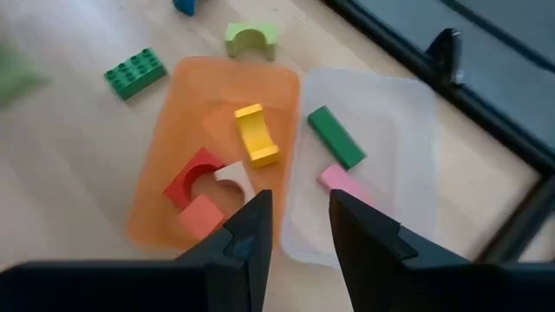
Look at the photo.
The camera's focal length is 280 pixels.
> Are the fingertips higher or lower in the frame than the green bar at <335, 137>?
In the frame, the fingertips appear lower than the green bar at <335, 137>.
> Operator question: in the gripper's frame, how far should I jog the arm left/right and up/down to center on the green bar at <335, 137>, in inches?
To line the gripper up with the green bar at <335, 137> in its own frame, it should move 2.1 inches right and 1.4 inches down.
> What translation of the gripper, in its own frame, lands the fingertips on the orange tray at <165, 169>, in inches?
Move 5.1 inches left, 2.4 inches down and 6.8 inches forward.
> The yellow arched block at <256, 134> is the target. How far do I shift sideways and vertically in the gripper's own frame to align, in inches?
It's 1.4 inches left and 1.2 inches down.
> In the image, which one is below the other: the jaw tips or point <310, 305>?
Point <310, 305> appears below the jaw tips in the image.
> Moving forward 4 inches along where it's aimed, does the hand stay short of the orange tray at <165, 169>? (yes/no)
yes
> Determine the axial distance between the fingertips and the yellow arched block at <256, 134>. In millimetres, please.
Something like 199 millimetres.
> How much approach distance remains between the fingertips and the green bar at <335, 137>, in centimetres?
21.0 centimetres ahead.
